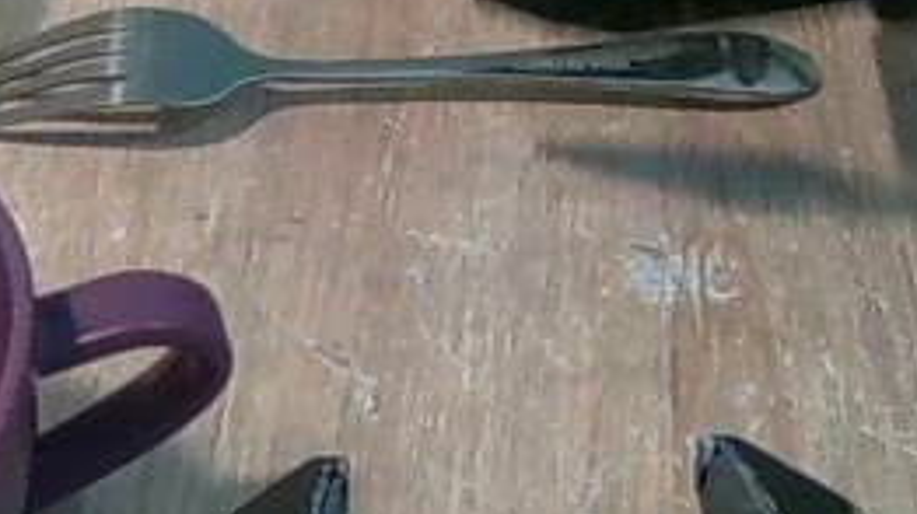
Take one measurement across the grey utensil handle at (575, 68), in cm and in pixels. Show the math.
Physical size ≈ 11.3 cm
Opposite edges: (267, 68), (813, 68)
Apparent size = 813 - 267 = 546 px
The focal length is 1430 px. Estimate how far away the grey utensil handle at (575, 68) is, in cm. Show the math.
Depth = focal length · physical size / apparent size = 1430 · 11.3 / 546 = 29.6 cm
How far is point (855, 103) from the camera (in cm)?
29.0
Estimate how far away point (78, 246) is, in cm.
26.1
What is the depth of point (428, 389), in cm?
24.6
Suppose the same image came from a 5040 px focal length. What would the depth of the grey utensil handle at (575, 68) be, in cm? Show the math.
Depth = focal length · physical size / apparent size = 5040 · 11.3 / 546 = 104.3 cm
